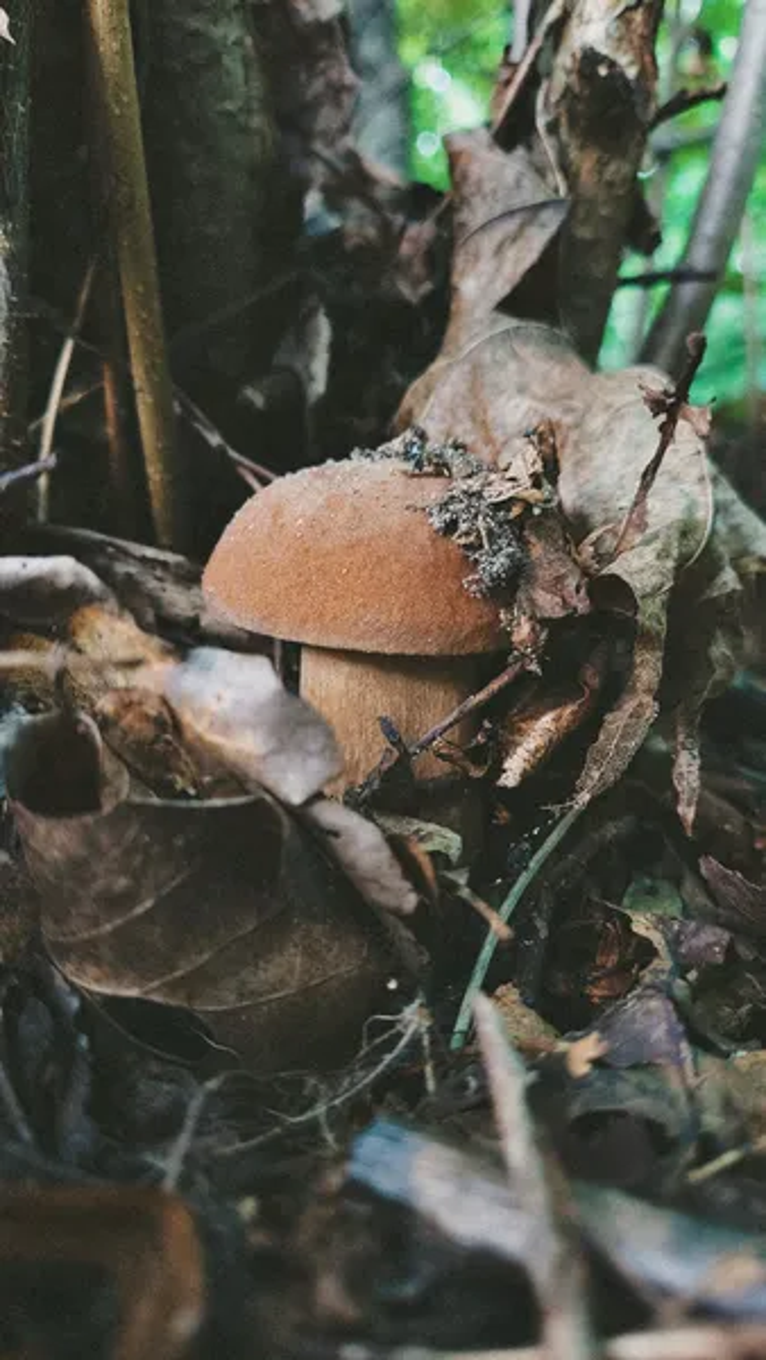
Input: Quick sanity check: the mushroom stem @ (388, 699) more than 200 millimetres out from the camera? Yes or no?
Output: yes
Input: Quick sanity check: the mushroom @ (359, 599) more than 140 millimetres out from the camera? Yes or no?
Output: yes
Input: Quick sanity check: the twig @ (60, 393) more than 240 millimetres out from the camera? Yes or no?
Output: yes
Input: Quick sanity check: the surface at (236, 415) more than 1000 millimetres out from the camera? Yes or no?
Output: no
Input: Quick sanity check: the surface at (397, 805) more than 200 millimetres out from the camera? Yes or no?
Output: yes
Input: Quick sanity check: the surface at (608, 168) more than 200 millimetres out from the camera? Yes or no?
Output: yes
